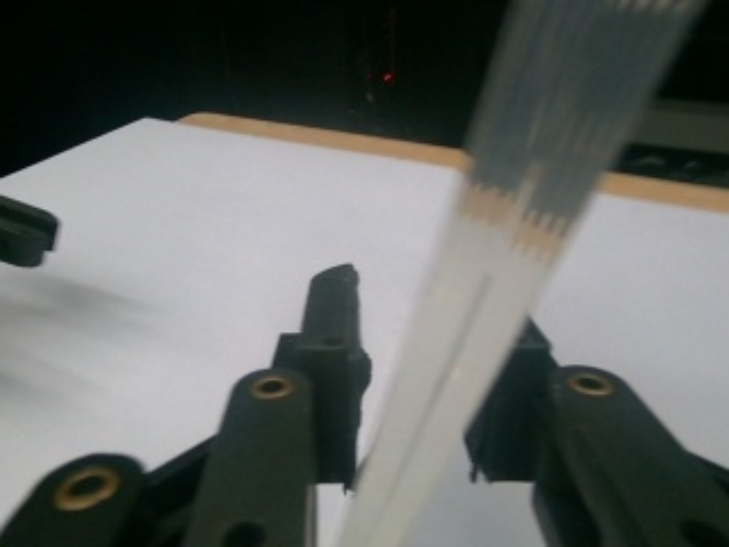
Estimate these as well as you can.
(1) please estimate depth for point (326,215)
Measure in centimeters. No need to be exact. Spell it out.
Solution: forty-six centimetres
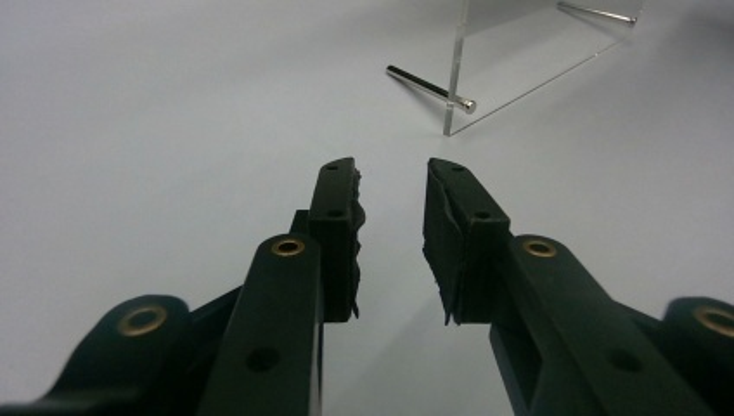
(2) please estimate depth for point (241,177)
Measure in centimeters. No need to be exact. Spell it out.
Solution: eighteen centimetres
